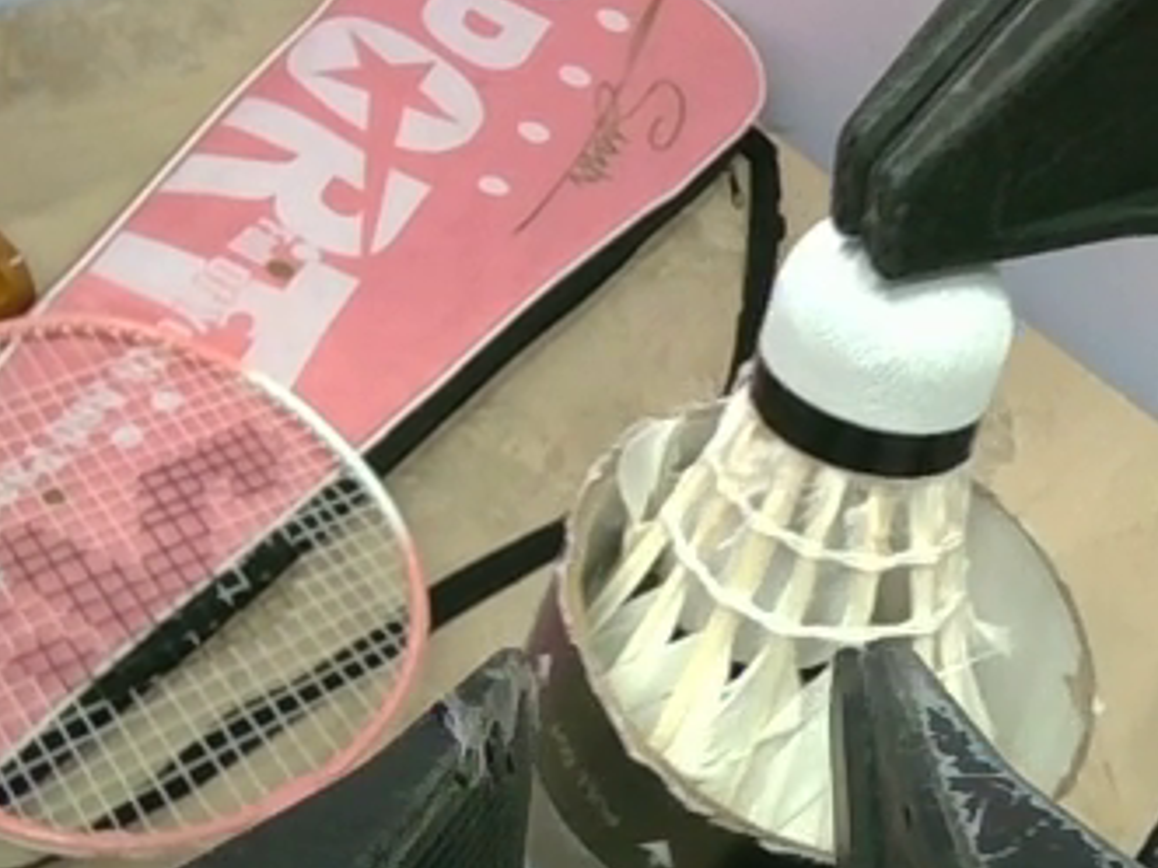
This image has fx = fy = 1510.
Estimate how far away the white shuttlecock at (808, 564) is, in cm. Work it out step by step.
True size ≈ 5.8 cm
Endpoints: (752, 823), (874, 270)
Size in pixels = √((874 − 752)² + (823 − 270)²) = 566 px
Distance from the camera = focal length × true size ÷ size in pixels = 1510 × 5.8 ÷ 566 = 15.5 cm
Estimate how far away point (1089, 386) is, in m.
0.87
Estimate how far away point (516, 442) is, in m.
0.70
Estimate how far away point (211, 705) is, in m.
0.55
